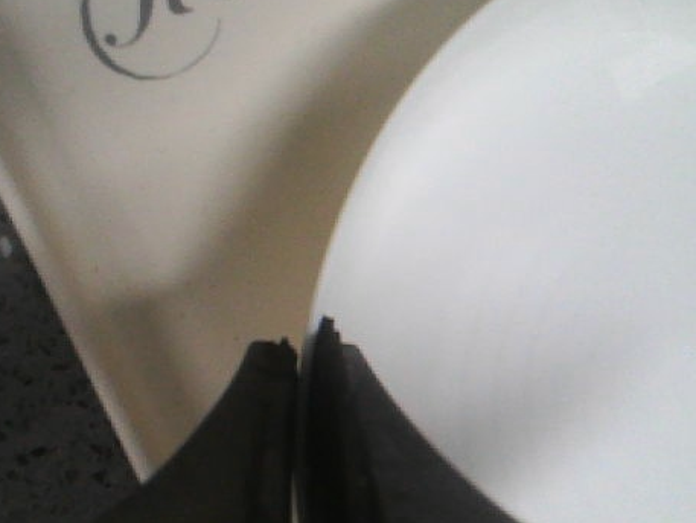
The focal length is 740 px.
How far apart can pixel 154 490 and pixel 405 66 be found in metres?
0.121

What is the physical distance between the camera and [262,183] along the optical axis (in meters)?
0.157

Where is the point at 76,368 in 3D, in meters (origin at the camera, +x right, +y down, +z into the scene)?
(-0.053, 0.021, 0.144)

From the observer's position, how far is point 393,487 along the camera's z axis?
0.079m

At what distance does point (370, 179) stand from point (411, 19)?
0.042 meters

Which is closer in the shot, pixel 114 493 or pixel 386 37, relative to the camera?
pixel 114 493

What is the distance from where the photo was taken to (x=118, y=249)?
14.6 cm

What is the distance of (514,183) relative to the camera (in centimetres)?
17.1

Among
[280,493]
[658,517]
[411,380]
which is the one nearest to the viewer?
[280,493]

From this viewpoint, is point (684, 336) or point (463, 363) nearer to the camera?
point (463, 363)

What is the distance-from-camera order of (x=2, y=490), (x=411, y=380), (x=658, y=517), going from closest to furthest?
(x=2, y=490), (x=411, y=380), (x=658, y=517)

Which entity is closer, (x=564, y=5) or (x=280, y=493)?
(x=280, y=493)

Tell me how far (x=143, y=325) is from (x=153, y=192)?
27mm

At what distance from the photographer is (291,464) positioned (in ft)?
0.313

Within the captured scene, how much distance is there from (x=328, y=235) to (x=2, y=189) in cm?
6.6

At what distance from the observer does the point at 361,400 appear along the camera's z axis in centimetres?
10.0

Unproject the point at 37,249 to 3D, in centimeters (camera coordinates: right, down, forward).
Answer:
(-5.6, -0.2, 13.3)

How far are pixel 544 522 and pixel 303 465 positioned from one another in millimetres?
86

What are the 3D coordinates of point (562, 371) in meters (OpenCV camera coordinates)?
(0.050, 0.025, 0.179)

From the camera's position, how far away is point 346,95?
0.540ft

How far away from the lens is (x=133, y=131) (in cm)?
15.0

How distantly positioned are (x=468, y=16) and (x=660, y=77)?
0.158ft

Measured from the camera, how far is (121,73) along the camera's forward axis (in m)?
0.150
